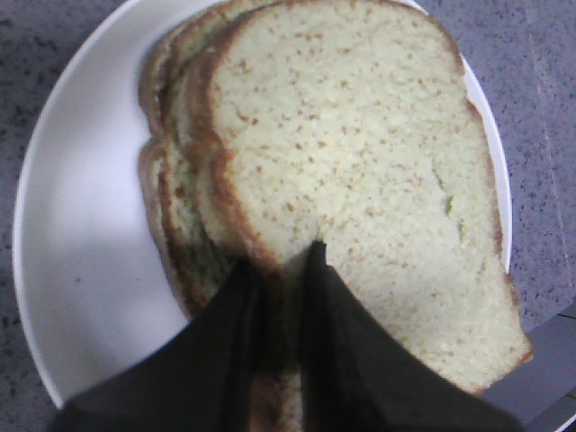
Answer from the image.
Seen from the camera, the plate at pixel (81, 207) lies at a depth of 0.126 meters.
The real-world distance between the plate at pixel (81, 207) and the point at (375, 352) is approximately 0.091 meters.
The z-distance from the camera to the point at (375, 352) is 0.077 meters.
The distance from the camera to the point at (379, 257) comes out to 0.127 meters.
